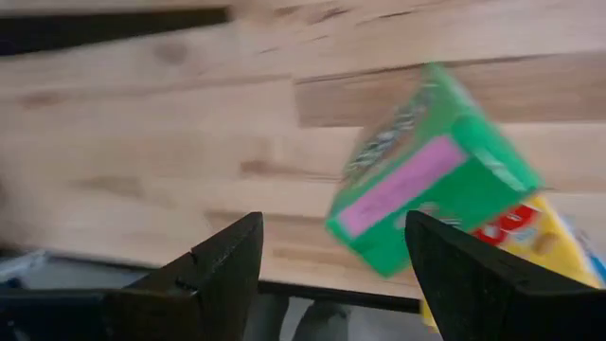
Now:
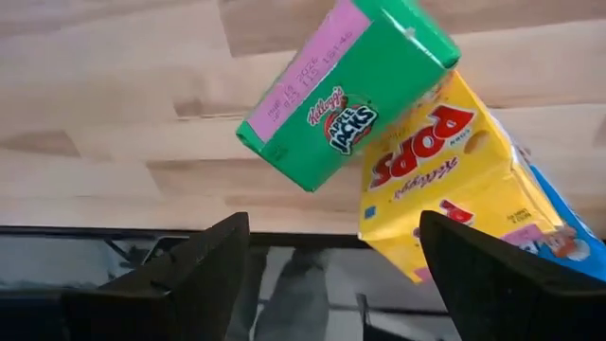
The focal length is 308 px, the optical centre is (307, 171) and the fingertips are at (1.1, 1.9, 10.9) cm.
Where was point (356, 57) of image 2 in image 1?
[449, 184]
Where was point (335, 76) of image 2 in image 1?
[427, 195]
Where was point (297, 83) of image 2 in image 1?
[390, 195]
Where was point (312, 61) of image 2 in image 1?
[407, 179]
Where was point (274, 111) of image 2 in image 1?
[365, 213]
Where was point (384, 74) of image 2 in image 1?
[472, 197]
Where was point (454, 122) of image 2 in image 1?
[519, 217]
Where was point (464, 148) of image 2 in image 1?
[531, 246]
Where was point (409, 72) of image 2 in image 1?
[493, 197]
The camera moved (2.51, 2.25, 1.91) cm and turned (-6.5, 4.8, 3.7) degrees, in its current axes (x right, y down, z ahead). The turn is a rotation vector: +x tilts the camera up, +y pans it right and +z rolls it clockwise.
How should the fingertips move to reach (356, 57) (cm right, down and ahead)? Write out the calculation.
Match in image 1: (449, 184)
Lens distortion: small
Without the rotation = (449, 184) rotated by (6.5, -4.8, -3.7) degrees = (419, 141)
Disparity in y = 141 - 57 = 84 px
Pixels from centre = 141 - 171 = -30 px
Depth = (focal length · move down - pixels from centre · move ahead) / disparity = (308 · 2.25 - (-30) · 1.91) / 84 = (693 - (-57.3)) / 84 = 750.3 / 84 = 8.9 cm
Right of the camera = (x - centre x) · depth / focal length = (356 - 307) · 8.9 / 308 = 1.4 cm
Down from the camera = (y - centre y) · depth / focal length = (57 - 171) · 8.9 / 308 = -3.3 cm
Offset = (right, down, depth) - fingertips = (1.4, -3.3, 8.9) - (1.1, 1.9, 10.9) = (0.3, -5.2, -2.0) cm
Between the fingers? no
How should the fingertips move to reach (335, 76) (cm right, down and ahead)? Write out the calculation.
Match in image 1: (427, 195)
Lens distortion: small
Without the rotation = (427, 195) rotated by (6.5, -4.8, -3.7) degrees = (398, 153)
Disparity in y = 153 - 76 = 77 px
Pixels from centre = 153 - 171 = -18 px
Depth = (focal length · move down - pixels from centre · move ahead) / disparity = (308 · 2.25 - (-18) · 1.91) / 77 = (693 - (-34.38)) / 77 = 727.38 / 77 = 9.4 cm
Right of the camera = (x - centre x) · depth / focal length = (335 - 307) · 9.4 / 308 = 0.9 cm
Down from the camera = (y - centre y) · depth / focal length = (76 - 171) · 9.4 / 308 = -2.9 cm
Offset = (right, down, depth) - fingertips = (0.9, -2.9, 9.4) - (1.1, 1.9, 10.9) = (-0.2, -4.8, -1.5) cm
Between the fingers? no
